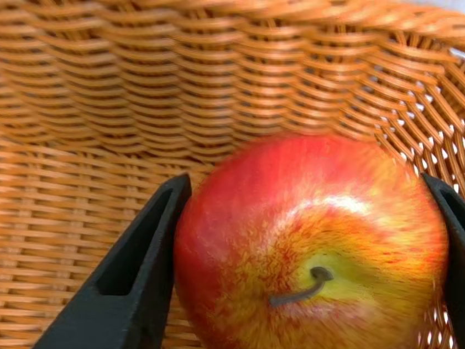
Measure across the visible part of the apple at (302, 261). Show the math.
Physical span ≈ 6.8 cm
Endpoints: (174, 260), (446, 264)
Apparent span = √((446 − 174)² + (264 − 260)²) = 272 px
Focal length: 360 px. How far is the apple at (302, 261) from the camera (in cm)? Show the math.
Depth = focal length × physical span / apparent span = 360 × 6.8 / 272 = 9.0 cm
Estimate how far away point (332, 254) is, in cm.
8.3
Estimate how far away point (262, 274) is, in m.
0.083
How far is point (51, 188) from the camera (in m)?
0.172
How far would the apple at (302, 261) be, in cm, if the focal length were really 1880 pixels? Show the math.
Depth = focal length × physical span / apparent span = 1880 × 6.8 / 272 = 47.0 cm
